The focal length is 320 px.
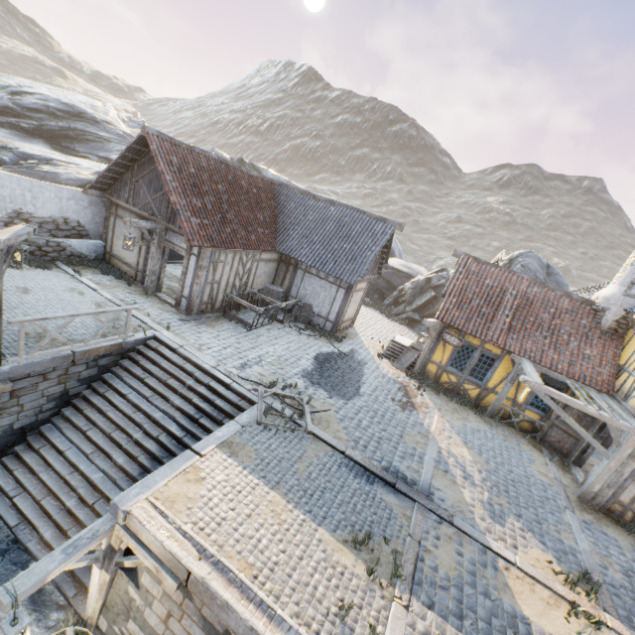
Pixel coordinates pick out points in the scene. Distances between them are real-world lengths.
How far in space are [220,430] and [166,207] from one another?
857 cm

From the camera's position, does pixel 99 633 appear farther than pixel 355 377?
No

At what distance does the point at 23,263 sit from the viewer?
7375 millimetres

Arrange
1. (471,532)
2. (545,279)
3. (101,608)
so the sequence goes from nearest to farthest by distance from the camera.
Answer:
(101,608), (471,532), (545,279)

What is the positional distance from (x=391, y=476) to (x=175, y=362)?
706 cm

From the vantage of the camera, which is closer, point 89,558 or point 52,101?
point 89,558

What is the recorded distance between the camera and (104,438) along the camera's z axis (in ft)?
27.8

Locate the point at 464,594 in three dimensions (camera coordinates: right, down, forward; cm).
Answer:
(276, 519, 594)

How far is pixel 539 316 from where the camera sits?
1323 centimetres

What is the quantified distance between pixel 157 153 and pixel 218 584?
11990mm

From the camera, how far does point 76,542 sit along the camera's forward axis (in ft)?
16.1

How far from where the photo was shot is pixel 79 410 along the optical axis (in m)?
8.91

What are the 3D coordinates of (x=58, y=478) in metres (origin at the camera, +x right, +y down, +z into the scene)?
(-6.42, 3.99, 7.85)

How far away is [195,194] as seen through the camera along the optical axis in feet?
38.5

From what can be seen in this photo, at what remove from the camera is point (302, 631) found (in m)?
4.54

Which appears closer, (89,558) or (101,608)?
(89,558)

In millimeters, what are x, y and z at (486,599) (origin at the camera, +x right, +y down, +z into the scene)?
(3193, 5327, 5992)

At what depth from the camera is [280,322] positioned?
49.5 ft

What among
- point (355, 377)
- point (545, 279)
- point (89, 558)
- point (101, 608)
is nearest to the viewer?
point (89, 558)

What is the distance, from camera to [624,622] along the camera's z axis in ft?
21.5

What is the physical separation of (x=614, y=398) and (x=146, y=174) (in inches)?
739

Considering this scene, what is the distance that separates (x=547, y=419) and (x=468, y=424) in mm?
3400

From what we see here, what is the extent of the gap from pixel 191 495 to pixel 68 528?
3.75 meters
